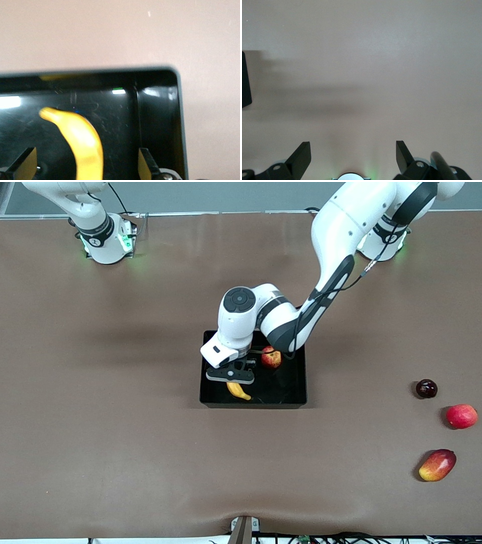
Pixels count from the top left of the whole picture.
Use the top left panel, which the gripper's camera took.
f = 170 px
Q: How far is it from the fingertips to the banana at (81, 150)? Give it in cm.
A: ~2.9 cm.
